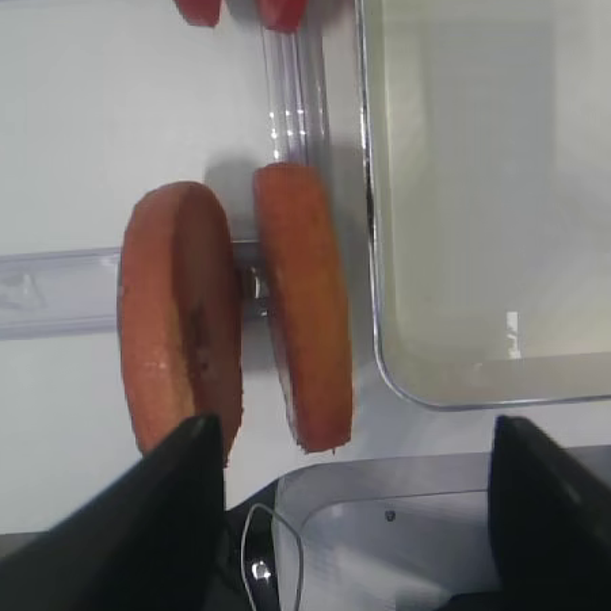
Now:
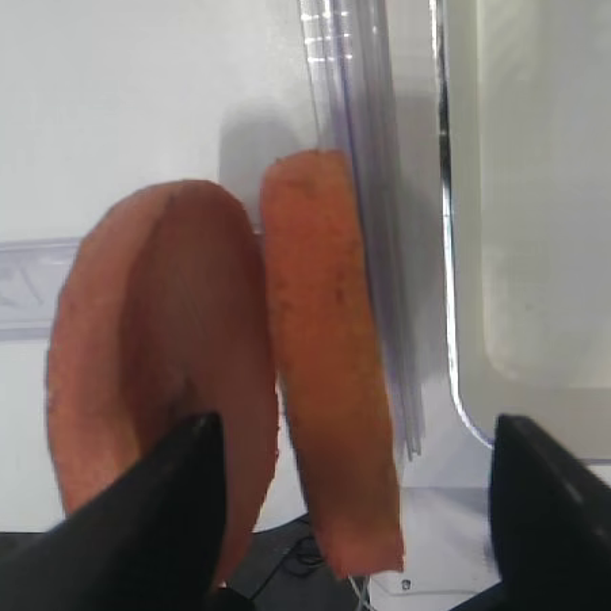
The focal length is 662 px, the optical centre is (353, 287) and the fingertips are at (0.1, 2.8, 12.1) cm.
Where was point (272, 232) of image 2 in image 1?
[266, 215]
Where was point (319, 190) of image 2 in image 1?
[301, 187]
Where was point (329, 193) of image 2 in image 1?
[308, 190]
